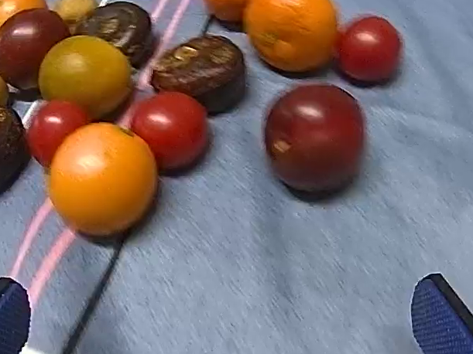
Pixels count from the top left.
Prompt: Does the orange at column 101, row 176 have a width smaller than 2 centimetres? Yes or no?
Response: no

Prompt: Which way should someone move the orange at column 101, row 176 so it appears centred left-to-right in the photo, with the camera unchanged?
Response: right

